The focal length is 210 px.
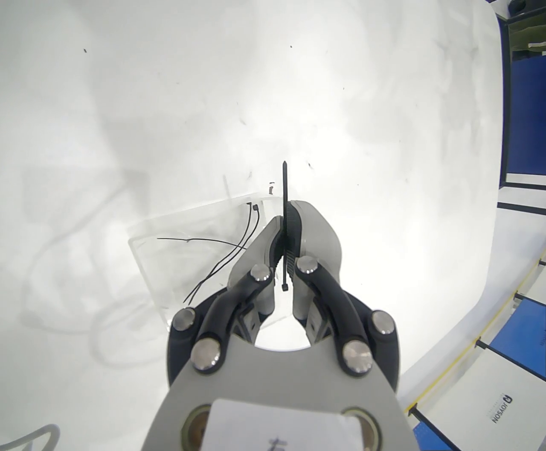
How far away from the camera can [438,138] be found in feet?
0.854

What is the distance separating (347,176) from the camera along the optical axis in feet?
0.668

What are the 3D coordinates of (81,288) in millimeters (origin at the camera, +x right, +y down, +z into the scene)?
(-132, 47, 126)

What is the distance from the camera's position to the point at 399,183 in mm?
241

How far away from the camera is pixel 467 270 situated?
0.387 meters

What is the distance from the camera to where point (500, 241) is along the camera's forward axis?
2.396 m

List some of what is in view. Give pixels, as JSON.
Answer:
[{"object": "clear tray", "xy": [171, 260]}, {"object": "black zip tie", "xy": [285, 183]}]

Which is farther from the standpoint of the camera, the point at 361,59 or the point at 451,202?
the point at 451,202

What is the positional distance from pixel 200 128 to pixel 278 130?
0.197 feet

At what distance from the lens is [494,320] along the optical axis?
287.1 centimetres

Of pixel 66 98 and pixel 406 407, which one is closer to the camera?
pixel 66 98

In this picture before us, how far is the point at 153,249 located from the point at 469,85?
0.445 metres

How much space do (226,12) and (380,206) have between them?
0.227 metres

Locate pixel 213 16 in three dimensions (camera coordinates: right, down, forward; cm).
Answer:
(-4.4, -13.5, 12.7)

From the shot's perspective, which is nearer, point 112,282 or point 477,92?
point 112,282

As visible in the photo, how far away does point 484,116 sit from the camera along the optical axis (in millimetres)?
311

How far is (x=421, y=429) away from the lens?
1.940m

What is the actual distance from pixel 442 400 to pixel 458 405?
0.159 meters
